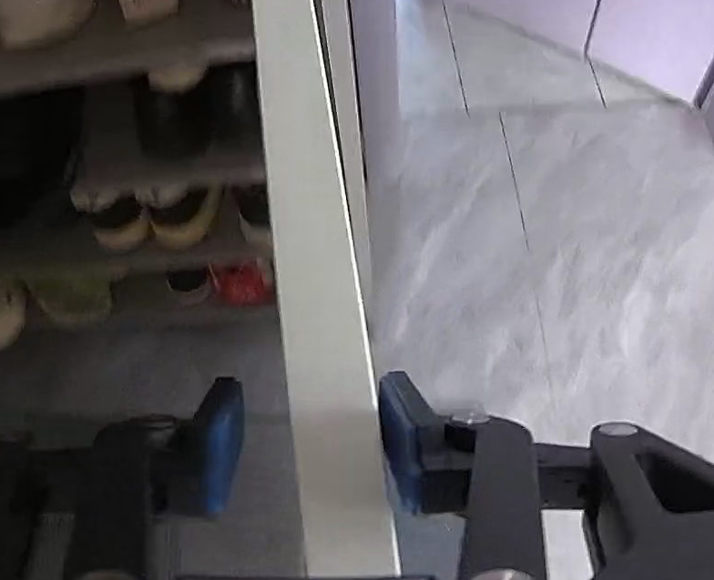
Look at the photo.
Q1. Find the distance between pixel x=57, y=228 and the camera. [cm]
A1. 79.6 centimeters

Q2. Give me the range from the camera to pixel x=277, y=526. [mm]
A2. 981 millimeters

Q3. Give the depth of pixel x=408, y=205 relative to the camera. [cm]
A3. 120.7 centimeters

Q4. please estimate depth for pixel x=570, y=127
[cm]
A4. 128.6 centimeters

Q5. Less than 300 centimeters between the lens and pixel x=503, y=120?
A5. Yes

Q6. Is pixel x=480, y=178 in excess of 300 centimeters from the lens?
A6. No

